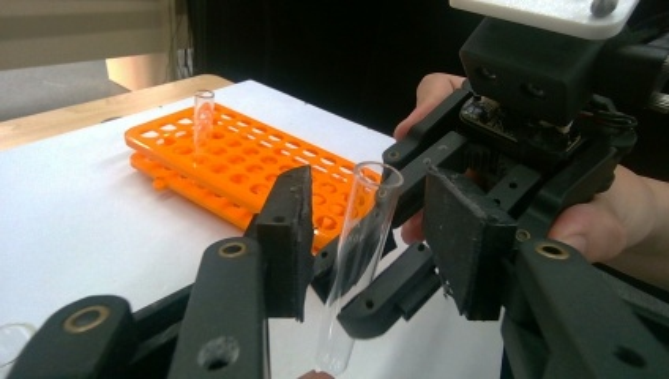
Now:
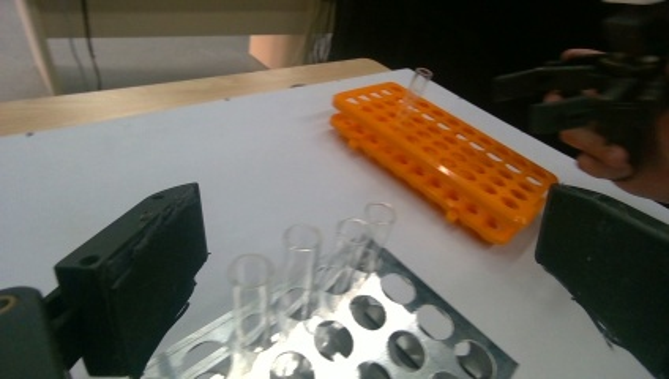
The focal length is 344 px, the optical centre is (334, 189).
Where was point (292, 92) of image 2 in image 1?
[95, 130]
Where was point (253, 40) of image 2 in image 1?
[110, 64]
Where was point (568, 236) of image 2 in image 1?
on the gripper
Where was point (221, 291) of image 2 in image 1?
out of view
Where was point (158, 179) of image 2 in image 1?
out of view
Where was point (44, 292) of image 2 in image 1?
out of view
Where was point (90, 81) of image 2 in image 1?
out of view
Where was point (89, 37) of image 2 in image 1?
out of view
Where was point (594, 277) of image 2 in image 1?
on the gripper
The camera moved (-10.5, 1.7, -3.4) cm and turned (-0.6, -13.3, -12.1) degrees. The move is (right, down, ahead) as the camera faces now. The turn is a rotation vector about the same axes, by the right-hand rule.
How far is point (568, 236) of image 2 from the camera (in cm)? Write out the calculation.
Same point in image 1: it moves with the camera, so can't triangulate
Depth ≈ 8.3 cm
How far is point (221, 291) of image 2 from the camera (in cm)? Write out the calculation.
Same point in image 1: out of view, so can't triangulate
Depth ≈ 23.7 cm
